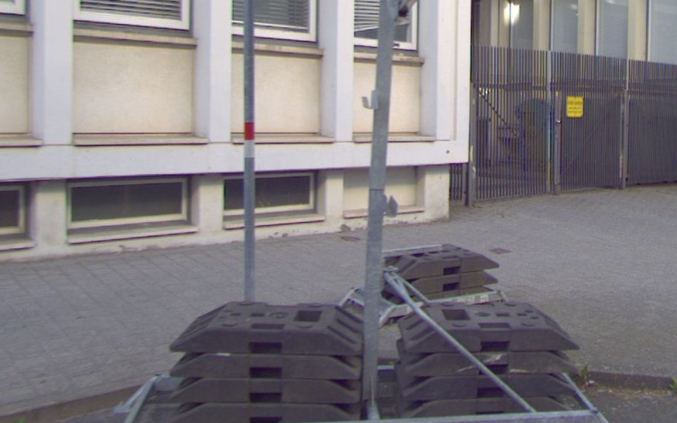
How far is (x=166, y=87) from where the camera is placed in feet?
22.5

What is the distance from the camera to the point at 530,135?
10298 millimetres

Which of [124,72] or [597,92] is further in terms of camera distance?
[597,92]

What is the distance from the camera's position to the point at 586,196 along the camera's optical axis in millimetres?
10453

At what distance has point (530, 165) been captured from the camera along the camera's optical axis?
34.0ft

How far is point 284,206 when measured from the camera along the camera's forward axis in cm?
761

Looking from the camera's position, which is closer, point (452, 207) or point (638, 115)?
point (452, 207)

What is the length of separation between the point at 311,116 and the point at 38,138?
8.28 ft

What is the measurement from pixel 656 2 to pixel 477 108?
6335 millimetres

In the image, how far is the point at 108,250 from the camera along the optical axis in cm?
667

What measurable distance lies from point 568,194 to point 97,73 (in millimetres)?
6752

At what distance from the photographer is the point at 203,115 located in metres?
6.92

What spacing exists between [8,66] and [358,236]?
3.34 m

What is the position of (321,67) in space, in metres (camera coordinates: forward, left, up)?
(7.67, 0.16, 1.41)

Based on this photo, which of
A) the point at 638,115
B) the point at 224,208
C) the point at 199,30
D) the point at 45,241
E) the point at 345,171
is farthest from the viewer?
the point at 638,115

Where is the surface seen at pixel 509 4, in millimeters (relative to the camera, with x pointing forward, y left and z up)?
(16898, -3996, 4648)

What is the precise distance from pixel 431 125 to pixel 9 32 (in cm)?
416

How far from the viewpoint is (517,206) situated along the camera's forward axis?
9.61 metres

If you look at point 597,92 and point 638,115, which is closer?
point 597,92

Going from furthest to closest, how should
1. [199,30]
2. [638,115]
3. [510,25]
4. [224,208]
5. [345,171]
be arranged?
[510,25]
[638,115]
[345,171]
[224,208]
[199,30]

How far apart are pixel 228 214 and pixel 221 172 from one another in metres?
0.44

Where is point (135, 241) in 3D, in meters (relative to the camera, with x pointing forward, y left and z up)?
(6.80, 1.67, -0.22)

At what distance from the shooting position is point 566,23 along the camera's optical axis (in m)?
15.6
